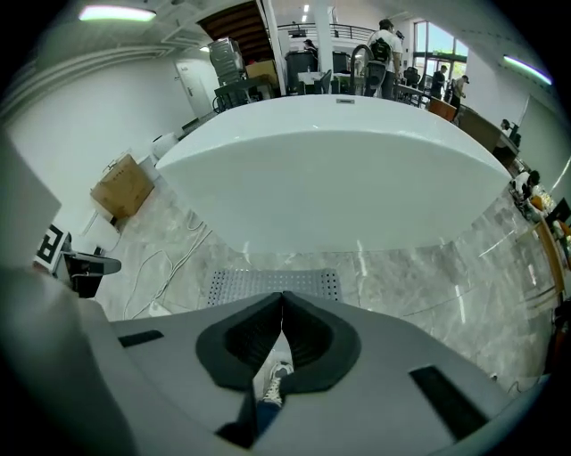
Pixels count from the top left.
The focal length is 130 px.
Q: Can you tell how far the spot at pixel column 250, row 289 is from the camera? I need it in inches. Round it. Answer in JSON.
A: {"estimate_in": 24}
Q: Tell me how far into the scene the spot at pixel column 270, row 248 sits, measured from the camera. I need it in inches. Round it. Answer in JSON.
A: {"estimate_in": 26}
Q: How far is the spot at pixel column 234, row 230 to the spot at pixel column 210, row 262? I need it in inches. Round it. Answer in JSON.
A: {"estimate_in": 14}
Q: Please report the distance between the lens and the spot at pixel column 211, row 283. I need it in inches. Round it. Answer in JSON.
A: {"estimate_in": 25}
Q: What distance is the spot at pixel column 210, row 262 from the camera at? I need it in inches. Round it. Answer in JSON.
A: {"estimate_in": 28}
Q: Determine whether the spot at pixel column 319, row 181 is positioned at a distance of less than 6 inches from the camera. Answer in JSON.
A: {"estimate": false}
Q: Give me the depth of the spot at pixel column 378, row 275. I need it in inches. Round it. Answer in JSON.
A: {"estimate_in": 22}
